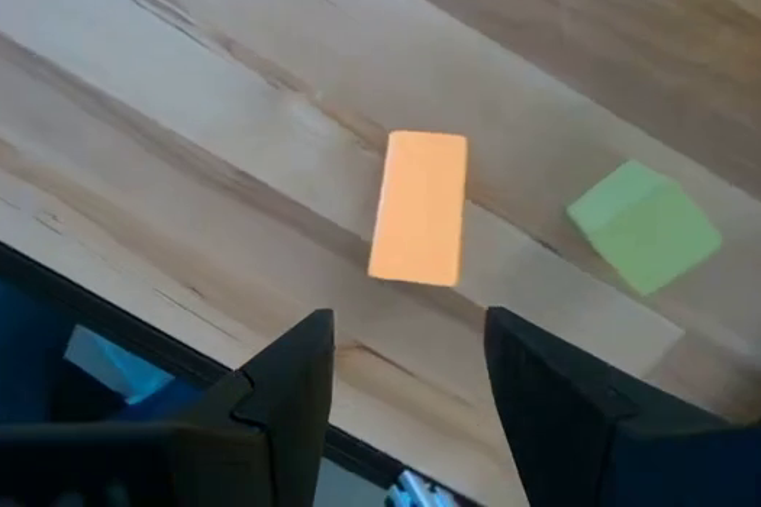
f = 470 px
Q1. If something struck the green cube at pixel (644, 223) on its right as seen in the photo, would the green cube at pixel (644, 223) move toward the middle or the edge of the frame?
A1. The middle.

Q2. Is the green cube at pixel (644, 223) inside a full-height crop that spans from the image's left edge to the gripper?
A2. No.

